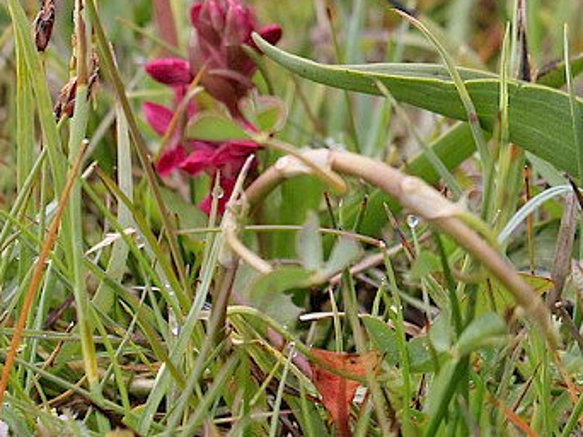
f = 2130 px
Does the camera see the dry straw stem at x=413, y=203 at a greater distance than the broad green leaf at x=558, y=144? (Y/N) N
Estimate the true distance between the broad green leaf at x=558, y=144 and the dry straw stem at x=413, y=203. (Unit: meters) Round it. 0.05 m
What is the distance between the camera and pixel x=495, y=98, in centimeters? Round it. 28 cm
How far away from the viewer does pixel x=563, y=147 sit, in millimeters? 286 mm
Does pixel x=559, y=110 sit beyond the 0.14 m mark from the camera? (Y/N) Y
